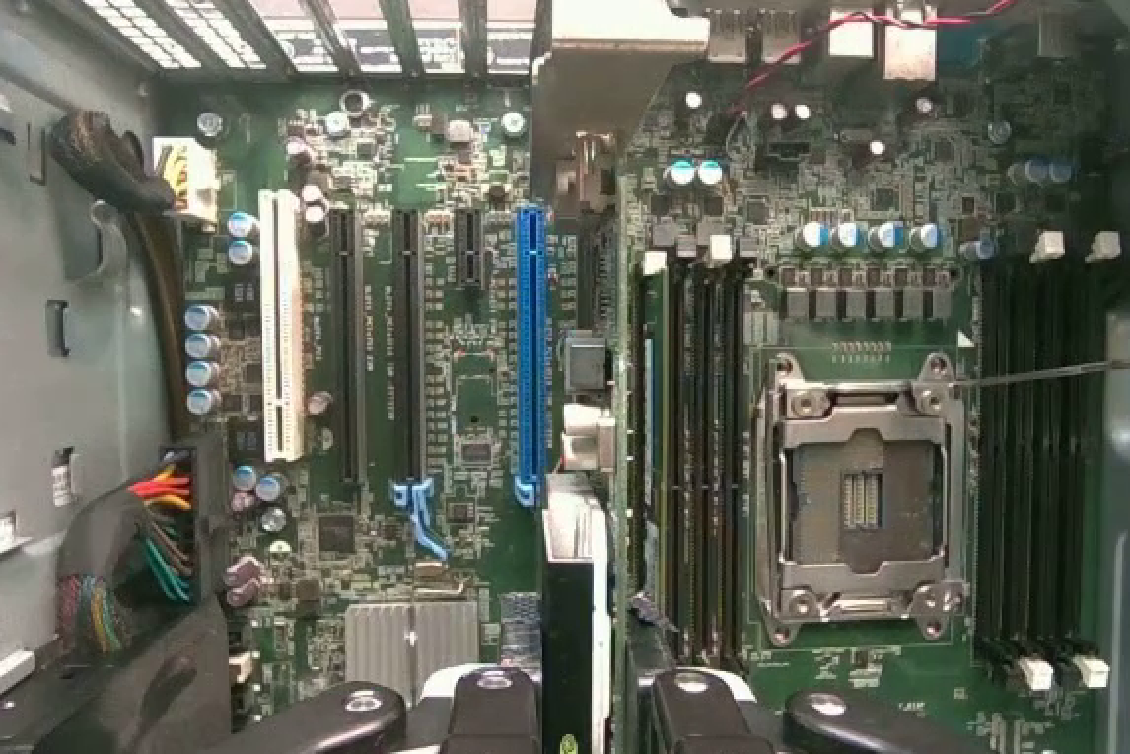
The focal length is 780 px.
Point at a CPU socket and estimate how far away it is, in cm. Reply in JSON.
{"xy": [862, 458], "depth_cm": 27.0}
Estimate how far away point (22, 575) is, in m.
0.18
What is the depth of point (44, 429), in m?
0.19
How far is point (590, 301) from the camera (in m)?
0.26
